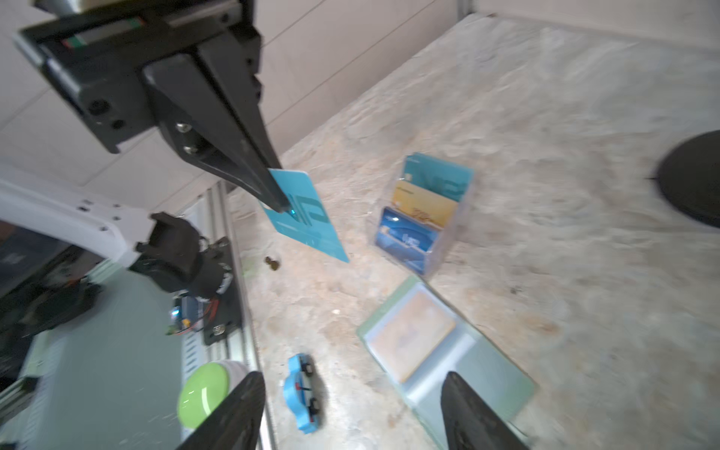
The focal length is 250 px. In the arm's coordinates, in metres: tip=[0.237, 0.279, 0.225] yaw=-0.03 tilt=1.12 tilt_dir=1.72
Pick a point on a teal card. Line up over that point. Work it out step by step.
Teal card: pixel (308, 218)
Spot straight below the gripper: (417, 418)
Error right in the image ~ -0.020 m
Error up in the image ~ 0.080 m
Image right, in the arm's axes = (cos(yaw), sin(yaw)) = (cos(-0.03), sin(-0.03)) = (1.000, -0.030)
Image up, in the arm's axes = (-sin(yaw), cos(yaw)) = (0.030, 1.000)
Move = error right * image right + error up * image up = -0.020 * (1.000, -0.030) + 0.080 * (0.030, 1.000) = (-0.018, 0.081) m
Target = tip + move = (0.237, 0.279) + (-0.018, 0.081) = (0.219, 0.360) m
Length of the move = sqrt((-0.018)**2 + 0.081**2) = 0.083 m
Lined up before moving (within 0.02 m)? 0.083 >= 0.02, so no
